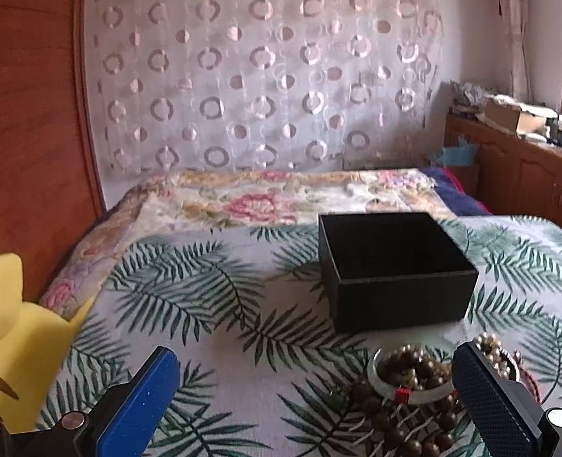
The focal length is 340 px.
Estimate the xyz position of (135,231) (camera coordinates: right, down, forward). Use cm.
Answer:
(-45.4, 0.5, 99.1)

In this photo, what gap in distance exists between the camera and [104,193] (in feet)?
7.096

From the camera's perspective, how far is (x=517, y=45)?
155.0 cm

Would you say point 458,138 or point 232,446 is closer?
point 232,446

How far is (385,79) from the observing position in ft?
6.518

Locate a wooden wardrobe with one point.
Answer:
(3,98)

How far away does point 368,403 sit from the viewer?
19.5 centimetres

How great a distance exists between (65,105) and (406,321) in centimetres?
123.2

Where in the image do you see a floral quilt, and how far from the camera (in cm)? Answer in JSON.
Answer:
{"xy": [273, 200], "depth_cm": 130.5}

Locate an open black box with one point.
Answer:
(396, 272)

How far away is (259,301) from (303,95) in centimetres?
194.2

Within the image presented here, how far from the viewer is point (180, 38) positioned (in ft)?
5.912

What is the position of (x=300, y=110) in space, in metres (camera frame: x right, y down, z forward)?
(0.110, -0.754, 2.074)

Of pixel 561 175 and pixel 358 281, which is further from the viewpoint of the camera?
pixel 561 175

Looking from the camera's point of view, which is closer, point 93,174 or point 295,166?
point 93,174

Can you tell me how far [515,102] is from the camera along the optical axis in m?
1.510

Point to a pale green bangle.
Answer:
(413, 387)

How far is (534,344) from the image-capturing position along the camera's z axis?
23.6 cm

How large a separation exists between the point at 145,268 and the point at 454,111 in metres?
2.351

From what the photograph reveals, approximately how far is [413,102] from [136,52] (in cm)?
183.3

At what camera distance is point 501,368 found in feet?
0.669
